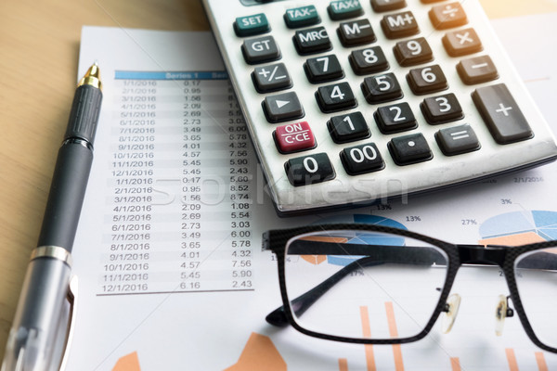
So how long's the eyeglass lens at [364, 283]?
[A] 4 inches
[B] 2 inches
B
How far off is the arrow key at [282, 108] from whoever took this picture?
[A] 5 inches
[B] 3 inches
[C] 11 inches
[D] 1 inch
C
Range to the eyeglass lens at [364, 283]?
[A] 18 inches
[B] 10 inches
B
